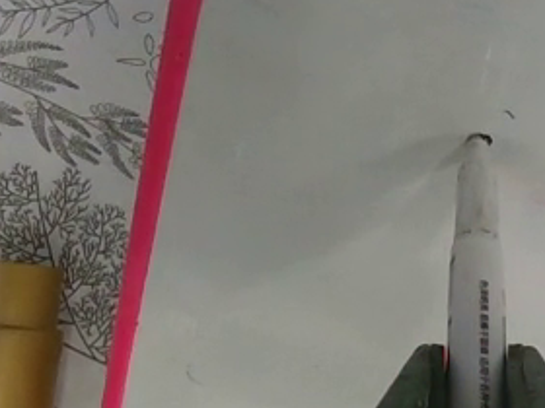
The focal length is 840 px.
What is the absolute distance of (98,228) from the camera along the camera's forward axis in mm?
311

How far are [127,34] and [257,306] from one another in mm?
131

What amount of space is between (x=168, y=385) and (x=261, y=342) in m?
0.04

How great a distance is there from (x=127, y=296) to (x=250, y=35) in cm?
8.9

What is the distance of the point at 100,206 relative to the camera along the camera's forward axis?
1.020ft

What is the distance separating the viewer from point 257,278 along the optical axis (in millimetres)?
218

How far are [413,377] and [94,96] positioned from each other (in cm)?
21.5

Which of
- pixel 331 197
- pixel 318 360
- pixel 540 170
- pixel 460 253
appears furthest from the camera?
pixel 318 360

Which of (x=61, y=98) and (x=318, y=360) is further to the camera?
(x=61, y=98)

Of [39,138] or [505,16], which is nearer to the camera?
[505,16]

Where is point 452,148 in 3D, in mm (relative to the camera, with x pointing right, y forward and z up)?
(38, 177, 12)

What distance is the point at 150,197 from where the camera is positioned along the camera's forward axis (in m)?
0.21

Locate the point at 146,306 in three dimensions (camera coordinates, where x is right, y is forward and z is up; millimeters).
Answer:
(-31, 234, -27)

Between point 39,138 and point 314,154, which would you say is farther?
point 39,138

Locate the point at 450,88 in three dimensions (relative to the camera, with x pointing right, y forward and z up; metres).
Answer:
(0.036, 0.168, 0.023)

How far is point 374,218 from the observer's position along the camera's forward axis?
19.5 centimetres

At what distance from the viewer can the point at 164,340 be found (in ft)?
0.80

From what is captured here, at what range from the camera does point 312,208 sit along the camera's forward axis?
198 mm

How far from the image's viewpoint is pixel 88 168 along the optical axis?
12.26 inches

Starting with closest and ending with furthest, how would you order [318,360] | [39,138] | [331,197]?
[331,197]
[318,360]
[39,138]

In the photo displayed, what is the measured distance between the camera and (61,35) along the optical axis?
314 millimetres

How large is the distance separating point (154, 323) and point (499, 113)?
4.56 inches
